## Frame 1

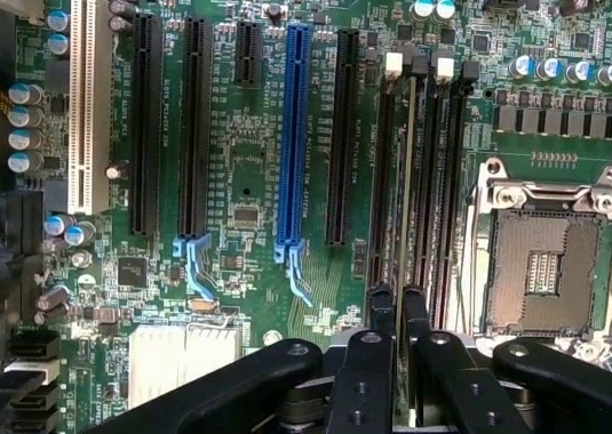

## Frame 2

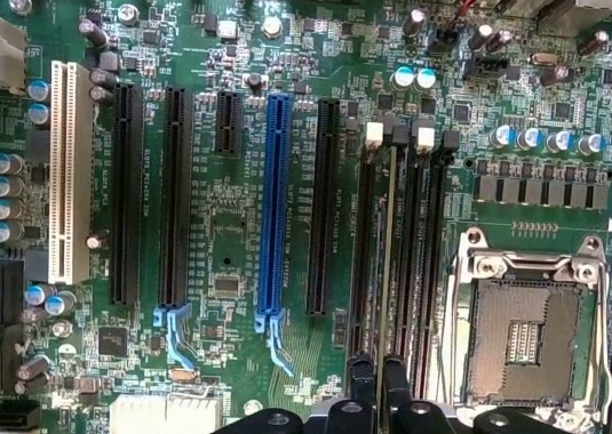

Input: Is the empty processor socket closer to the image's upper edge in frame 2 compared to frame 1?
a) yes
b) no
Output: b) no
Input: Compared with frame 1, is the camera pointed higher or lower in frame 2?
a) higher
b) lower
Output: a) higher
